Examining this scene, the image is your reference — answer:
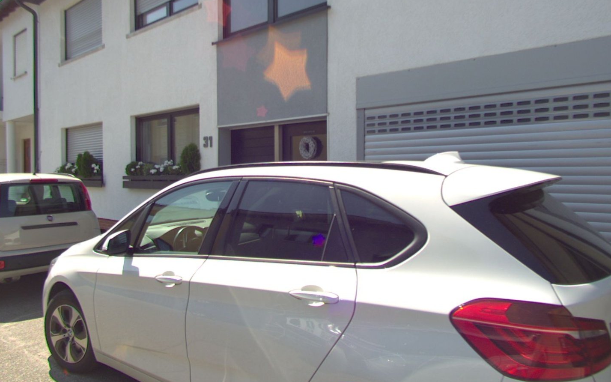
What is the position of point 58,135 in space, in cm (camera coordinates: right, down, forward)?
(-614, -132, 1027)

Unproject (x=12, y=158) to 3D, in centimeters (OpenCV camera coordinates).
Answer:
(-931, -100, 1313)

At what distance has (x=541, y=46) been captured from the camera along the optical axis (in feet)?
12.4

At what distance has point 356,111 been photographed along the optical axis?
4.96m

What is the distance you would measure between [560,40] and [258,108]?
11.8 ft

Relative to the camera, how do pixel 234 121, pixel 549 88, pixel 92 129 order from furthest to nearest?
1. pixel 92 129
2. pixel 234 121
3. pixel 549 88

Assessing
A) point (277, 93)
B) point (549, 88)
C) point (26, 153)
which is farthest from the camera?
point (26, 153)

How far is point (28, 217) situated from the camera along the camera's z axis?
5128mm

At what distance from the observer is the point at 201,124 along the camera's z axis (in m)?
6.75

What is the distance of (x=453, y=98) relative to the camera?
14.0 feet

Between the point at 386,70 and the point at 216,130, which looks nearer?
the point at 386,70

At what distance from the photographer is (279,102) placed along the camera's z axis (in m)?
5.67

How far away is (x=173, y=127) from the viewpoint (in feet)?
24.7

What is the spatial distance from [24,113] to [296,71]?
33.8ft

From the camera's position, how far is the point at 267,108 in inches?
228

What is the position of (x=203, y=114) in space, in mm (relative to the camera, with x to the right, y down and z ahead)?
(-1839, -1341, 7539)

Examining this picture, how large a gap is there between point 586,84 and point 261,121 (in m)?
3.74

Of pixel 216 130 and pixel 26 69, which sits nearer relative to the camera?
pixel 216 130

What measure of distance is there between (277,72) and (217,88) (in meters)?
1.20

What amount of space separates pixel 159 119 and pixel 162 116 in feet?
0.98

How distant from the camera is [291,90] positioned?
551 cm

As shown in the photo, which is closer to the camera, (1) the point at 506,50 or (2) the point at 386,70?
(1) the point at 506,50

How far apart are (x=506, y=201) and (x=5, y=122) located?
15.4 m
